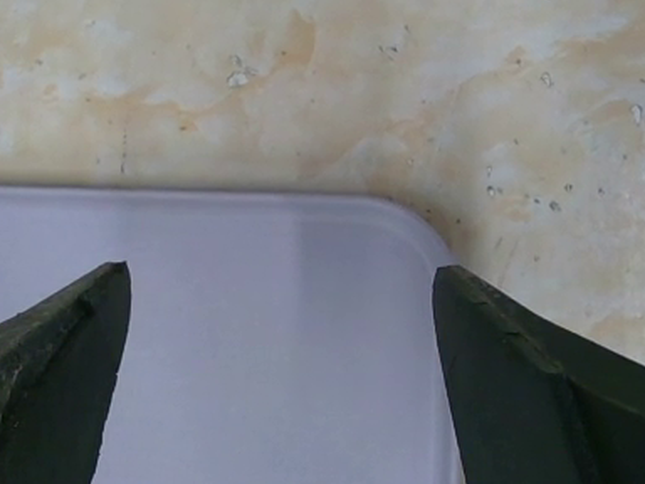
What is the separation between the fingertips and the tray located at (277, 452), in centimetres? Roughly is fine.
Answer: ~12 cm
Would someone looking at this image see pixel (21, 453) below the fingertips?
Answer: yes
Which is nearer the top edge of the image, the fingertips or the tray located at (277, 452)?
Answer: the fingertips
